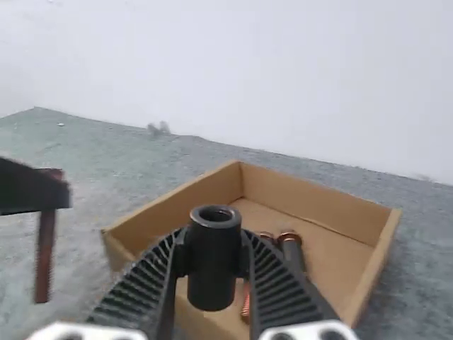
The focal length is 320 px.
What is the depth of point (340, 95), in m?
0.364
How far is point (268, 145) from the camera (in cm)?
43.1
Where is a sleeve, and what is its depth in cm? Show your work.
Position in the image: (213, 269)
Endpoints: (213, 205), (213, 311)
Size in the image = 311 - 205 = 106 px
True size: about 3.7 cm
Depth = focal length * true size / size in the image = 320 * 3.7 / 106 = 11.2 cm
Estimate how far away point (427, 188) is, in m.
0.342
